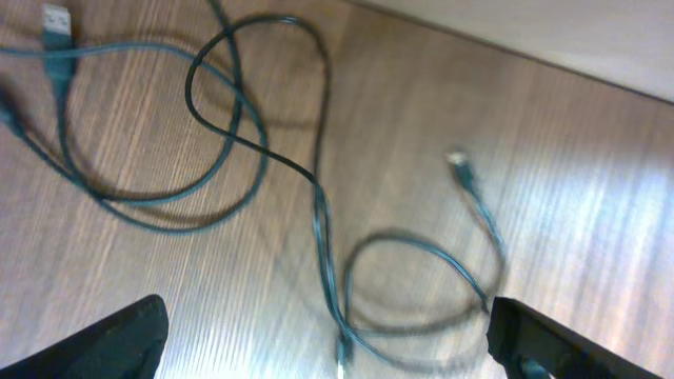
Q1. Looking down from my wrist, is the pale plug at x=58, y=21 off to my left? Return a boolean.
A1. True

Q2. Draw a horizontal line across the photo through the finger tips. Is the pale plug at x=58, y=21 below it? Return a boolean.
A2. False.

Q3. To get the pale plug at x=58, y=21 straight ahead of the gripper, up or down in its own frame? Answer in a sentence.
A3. To aim directly at the pale plug at x=58, y=21, the end effector must shift, in its own frame, up.

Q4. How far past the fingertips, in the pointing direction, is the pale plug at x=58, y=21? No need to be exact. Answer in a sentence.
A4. Moving straight along its axis, the tool tip reaches the level of the pale plug at x=58, y=21 after 6 inches.

